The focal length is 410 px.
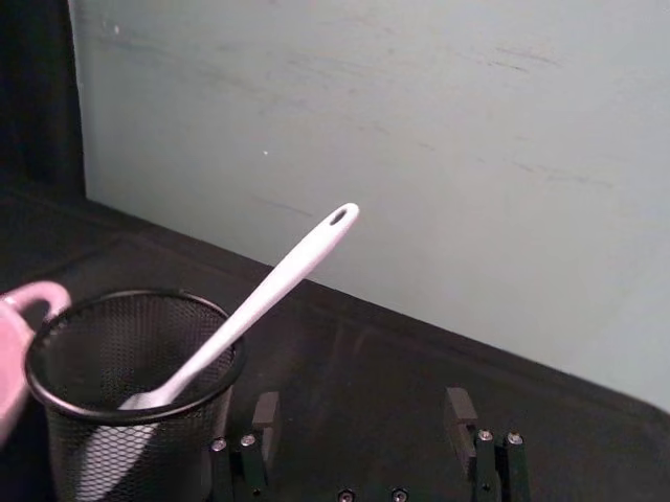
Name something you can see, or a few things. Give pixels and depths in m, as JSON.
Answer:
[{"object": "cup", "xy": [115, 423], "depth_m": 0.152}, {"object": "spoon", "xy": [274, 283], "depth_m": 0.202}]

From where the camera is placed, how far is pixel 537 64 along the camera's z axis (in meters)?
0.574

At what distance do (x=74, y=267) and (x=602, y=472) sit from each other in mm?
489

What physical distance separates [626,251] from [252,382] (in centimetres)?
61.2

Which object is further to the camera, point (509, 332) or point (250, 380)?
point (509, 332)

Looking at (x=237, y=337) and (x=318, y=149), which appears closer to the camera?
(x=237, y=337)

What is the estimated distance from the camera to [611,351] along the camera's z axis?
70.6cm

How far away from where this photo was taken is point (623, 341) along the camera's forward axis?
2.272 feet

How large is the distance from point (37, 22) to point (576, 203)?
3.129 ft

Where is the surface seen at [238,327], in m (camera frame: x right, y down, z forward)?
(-0.047, 0.038, 0.202)

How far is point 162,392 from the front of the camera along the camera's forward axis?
8.19 inches

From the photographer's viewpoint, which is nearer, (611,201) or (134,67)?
(611,201)

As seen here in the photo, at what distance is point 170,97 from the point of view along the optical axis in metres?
0.762

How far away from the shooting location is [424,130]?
0.652 meters

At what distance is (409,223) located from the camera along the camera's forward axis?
718mm

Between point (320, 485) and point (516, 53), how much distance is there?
0.594 m

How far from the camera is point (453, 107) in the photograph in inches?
24.71

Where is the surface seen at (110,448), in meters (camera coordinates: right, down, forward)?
(-0.089, 0.078, 0.163)
